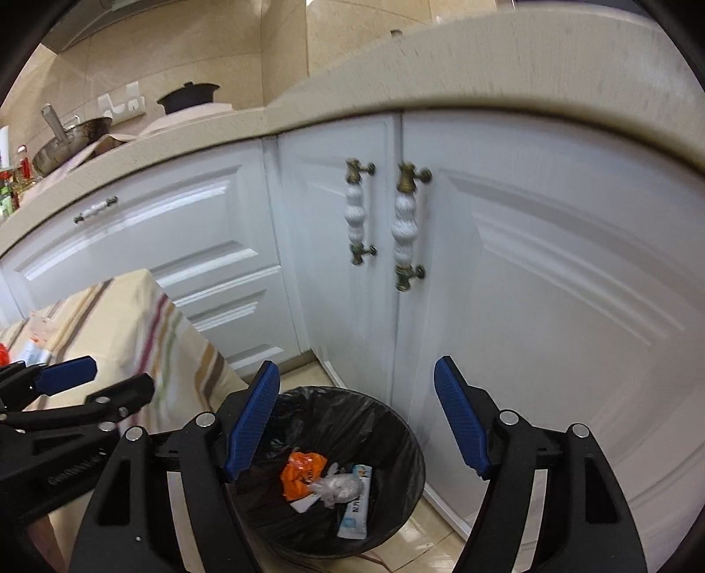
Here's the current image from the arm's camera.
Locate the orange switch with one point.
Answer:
I'd need a view that shows the orange switch, and this one doesn't.
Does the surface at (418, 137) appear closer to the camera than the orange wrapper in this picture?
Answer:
Yes
